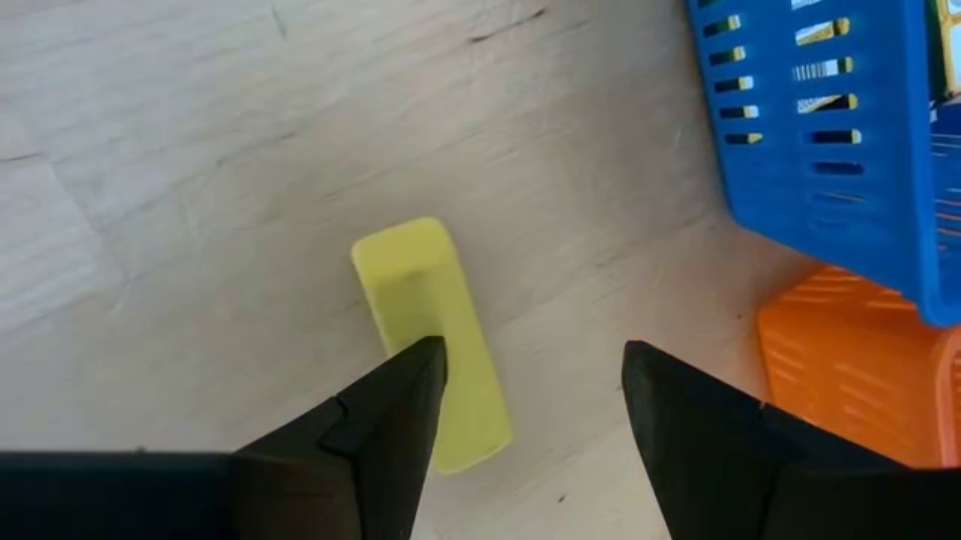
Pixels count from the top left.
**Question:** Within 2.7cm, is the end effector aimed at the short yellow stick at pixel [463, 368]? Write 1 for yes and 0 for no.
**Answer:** 1

